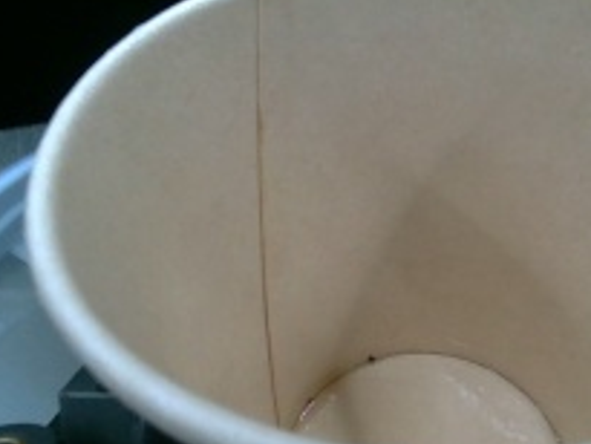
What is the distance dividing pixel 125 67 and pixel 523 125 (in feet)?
0.19

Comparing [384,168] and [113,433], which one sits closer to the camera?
[113,433]

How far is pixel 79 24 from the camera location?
1.50m

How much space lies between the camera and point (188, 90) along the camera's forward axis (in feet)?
0.28

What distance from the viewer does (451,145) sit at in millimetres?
105

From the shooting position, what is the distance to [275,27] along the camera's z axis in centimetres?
9.0

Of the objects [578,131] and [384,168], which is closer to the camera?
[578,131]

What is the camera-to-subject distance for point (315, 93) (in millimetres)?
97

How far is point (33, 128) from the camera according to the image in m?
1.69

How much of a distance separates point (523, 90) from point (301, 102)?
33mm

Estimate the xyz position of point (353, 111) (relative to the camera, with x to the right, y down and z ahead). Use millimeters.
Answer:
(9, -17, 99)

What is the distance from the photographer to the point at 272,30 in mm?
90

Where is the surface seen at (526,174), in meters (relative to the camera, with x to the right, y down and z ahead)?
(0.038, -0.008, 0.100)

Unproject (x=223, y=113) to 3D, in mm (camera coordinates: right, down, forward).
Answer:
(-10, -15, 91)

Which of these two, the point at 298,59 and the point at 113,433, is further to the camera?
the point at 298,59

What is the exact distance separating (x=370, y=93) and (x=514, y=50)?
0.02 meters

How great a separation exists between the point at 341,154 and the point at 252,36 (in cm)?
2.6

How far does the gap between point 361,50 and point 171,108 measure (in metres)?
0.03

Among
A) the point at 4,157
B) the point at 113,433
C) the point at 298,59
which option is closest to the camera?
the point at 113,433

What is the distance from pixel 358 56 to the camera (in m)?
0.09

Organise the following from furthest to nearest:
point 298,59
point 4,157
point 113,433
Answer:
point 4,157, point 298,59, point 113,433

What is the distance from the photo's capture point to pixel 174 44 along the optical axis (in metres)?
0.08
